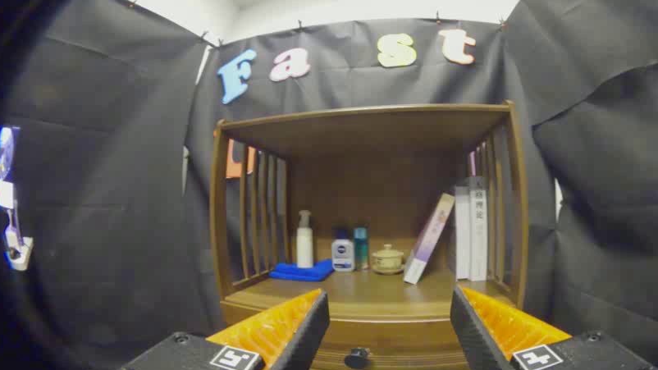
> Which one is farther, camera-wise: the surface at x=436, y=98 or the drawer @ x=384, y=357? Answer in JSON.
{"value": "surface at x=436, y=98"}
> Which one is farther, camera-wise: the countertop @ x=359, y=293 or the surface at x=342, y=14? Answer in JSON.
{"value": "surface at x=342, y=14"}
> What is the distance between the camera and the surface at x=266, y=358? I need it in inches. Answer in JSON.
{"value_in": 3.1}
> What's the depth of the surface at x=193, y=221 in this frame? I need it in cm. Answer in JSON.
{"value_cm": 132.6}
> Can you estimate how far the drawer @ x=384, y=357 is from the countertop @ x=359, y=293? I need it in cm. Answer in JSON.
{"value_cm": 19.4}
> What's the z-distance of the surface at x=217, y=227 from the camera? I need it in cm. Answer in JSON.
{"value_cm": 48.5}
